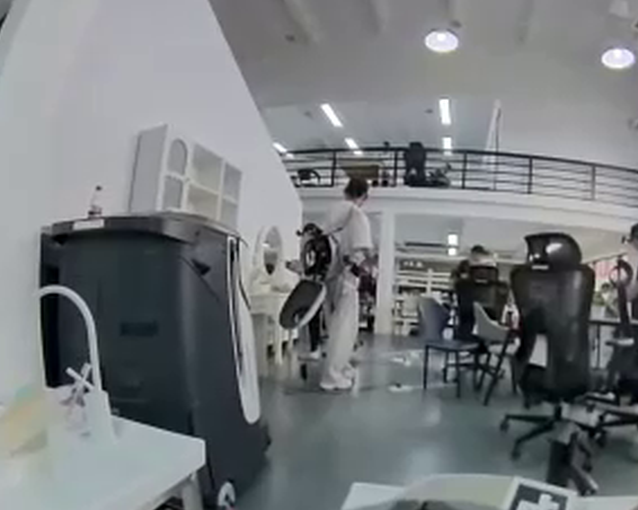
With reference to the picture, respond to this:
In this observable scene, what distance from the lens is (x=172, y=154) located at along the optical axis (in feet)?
8.31

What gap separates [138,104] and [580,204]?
21.401 feet

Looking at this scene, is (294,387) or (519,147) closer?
(294,387)

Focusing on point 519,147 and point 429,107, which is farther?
point 429,107

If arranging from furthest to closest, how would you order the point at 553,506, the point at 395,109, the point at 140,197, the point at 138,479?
the point at 395,109 → the point at 140,197 → the point at 138,479 → the point at 553,506

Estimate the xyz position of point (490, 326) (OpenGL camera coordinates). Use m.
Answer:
(1.271, -0.505, -2.284)

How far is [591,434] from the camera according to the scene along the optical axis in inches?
56.02

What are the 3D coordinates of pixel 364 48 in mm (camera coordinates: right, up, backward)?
(736, 4342, -6900)

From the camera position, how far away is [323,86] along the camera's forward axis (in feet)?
24.09

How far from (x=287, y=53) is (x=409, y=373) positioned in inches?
280.68

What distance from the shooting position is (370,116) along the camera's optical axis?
28.340ft

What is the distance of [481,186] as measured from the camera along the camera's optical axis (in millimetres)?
6176

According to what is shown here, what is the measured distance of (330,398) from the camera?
249.5cm

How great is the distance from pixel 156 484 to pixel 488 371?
113.92 inches

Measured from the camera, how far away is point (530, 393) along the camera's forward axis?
1421 mm

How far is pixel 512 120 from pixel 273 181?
490.0 cm

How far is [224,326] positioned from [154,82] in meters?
2.21

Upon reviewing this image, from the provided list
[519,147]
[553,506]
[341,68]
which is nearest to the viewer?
[553,506]

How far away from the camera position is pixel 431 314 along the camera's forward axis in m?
2.86

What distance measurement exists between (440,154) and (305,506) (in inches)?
272.38

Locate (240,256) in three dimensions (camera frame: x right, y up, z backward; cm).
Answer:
(-31.9, 0.0, -143.3)

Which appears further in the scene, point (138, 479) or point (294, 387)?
point (294, 387)

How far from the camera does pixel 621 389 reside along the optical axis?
1372 mm
